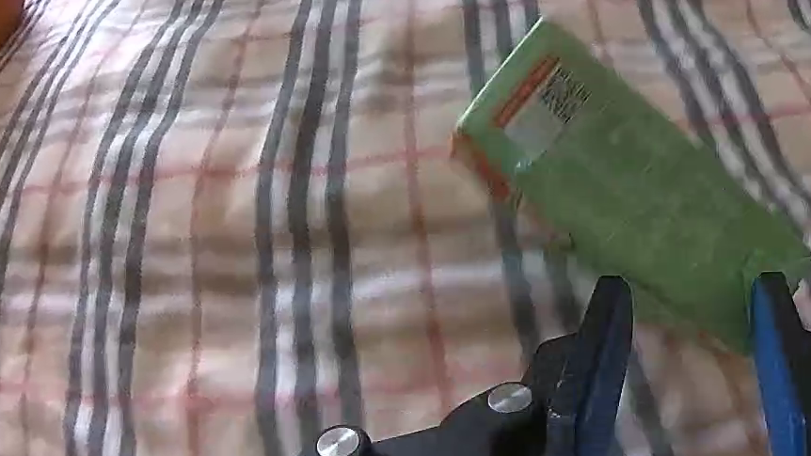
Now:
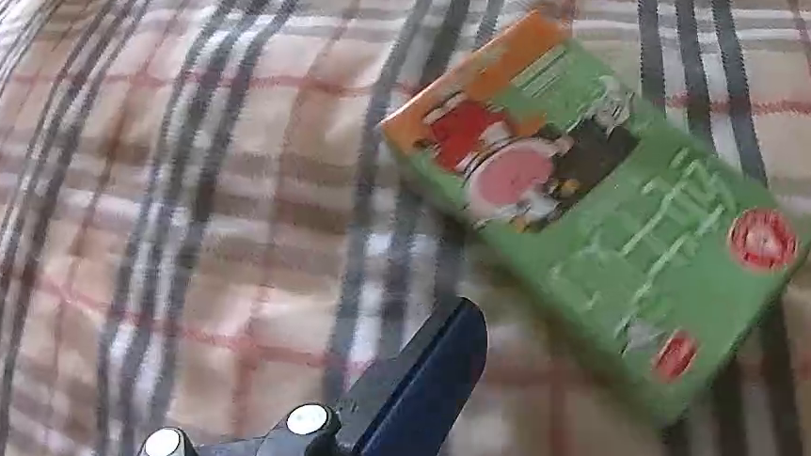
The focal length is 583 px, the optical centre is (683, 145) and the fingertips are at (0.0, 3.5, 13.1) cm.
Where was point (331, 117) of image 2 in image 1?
[227, 197]
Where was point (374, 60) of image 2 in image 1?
[255, 144]
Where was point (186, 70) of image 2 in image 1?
[97, 173]
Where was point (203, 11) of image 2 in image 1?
[101, 118]
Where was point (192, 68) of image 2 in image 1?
[101, 170]
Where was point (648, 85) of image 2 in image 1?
[481, 133]
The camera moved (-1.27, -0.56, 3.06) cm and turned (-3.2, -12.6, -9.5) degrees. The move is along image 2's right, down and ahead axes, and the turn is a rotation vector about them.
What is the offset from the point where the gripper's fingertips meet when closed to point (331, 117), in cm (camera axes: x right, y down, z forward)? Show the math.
Match in image 1: (227, 197)
Lens distortion: too large to triangulate
Estimated depth: about 13.9 cm
Right of the camera: about -9.7 cm
Down from the camera: about -0.8 cm
From the fingertips = (right, down, depth) - fingertips = (-9.7, -0.8, 13.9) - (0.0, 3.5, 13.1) = (-9.7, -4.3, 0.8) cm
Is that point where the fingertips would close? no
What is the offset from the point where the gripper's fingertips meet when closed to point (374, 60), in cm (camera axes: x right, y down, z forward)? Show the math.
Match in image 1: (255, 144)
Lens distortion: too large to triangulate
Estimated depth: about 15.4 cm
Right of the camera: about -9.1 cm
Down from the camera: about -2.5 cm
From the fingertips = (right, down, depth) - fingertips = (-9.1, -2.5, 15.4) - (0.0, 3.5, 13.1) = (-9.1, -6.0, 2.3) cm
Is that point where the fingertips would close? no
